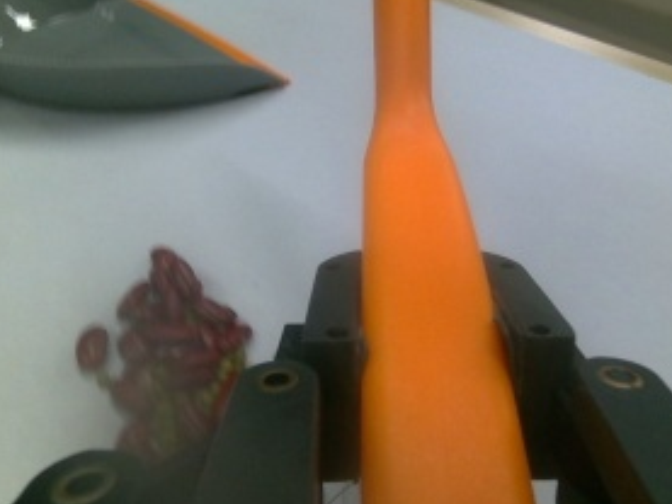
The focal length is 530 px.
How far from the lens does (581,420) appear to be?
0.214 ft

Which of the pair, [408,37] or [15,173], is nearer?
[408,37]

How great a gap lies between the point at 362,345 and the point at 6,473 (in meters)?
0.11

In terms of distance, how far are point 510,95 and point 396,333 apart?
0.870 ft

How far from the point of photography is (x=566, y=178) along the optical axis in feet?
0.80

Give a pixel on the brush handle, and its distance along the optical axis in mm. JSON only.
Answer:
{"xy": [425, 338], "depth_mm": 81}

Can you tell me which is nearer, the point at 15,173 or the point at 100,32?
the point at 15,173

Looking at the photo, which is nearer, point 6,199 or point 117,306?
point 117,306

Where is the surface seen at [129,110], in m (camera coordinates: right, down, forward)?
(-0.104, -0.072, 0.275)

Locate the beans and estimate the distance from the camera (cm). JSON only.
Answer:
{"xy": [163, 338], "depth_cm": 16.4}

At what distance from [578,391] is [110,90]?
0.26m

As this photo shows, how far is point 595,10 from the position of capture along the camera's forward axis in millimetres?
1288

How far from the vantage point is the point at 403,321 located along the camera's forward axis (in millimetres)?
83

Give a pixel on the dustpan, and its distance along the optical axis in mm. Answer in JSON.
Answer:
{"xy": [73, 47], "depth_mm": 325}

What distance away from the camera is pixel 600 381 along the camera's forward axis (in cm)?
6.6

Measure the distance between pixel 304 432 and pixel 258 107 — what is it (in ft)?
0.81

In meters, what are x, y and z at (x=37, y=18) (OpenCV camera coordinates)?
(-0.188, -0.148, 0.345)

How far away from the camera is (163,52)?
1.063 feet

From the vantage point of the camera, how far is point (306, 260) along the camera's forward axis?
0.639 feet

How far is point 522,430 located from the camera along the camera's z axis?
0.08m
